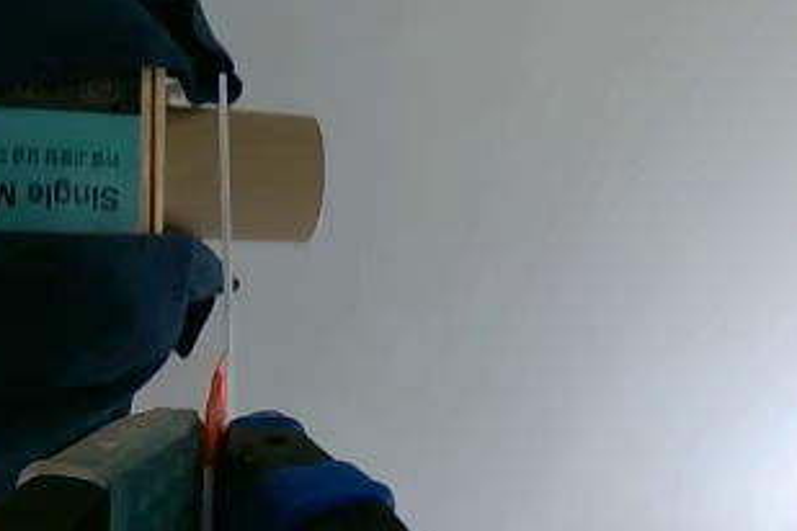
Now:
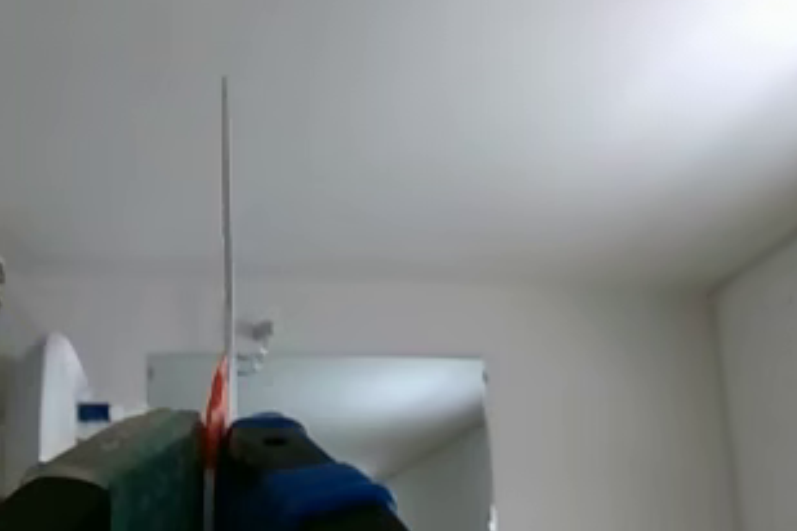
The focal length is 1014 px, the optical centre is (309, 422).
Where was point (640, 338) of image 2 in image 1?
out of view
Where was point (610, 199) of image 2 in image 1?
out of view
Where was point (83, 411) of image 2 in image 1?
out of view
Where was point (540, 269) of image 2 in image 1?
out of view
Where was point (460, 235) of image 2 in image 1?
out of view
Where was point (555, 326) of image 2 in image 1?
out of view
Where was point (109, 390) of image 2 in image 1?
out of view
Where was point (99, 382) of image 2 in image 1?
out of view
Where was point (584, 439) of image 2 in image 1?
out of view
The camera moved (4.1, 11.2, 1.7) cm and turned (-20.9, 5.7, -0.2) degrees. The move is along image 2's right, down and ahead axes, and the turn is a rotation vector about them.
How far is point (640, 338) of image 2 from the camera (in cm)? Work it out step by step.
Same point in image 1: out of view, so can't triangulate
Estimated depth: about 275.4 cm
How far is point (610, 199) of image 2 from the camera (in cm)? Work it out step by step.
Same point in image 1: out of view, so can't triangulate
Estimated depth: about 224.6 cm
